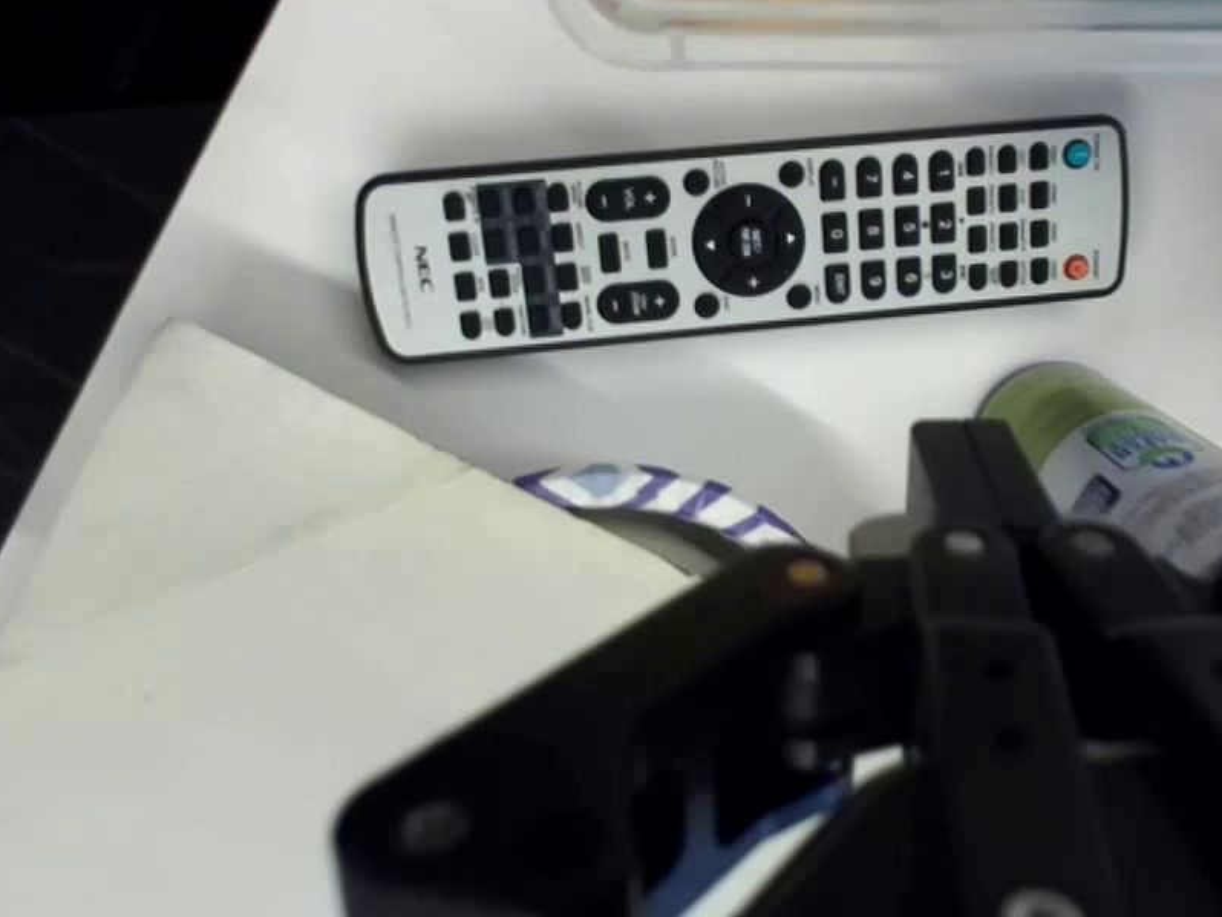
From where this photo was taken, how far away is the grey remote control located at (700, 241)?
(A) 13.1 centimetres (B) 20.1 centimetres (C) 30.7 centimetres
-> (C) 30.7 centimetres
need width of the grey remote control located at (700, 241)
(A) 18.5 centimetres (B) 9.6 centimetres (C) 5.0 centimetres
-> (C) 5.0 centimetres
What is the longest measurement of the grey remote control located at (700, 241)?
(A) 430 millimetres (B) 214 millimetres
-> (B) 214 millimetres
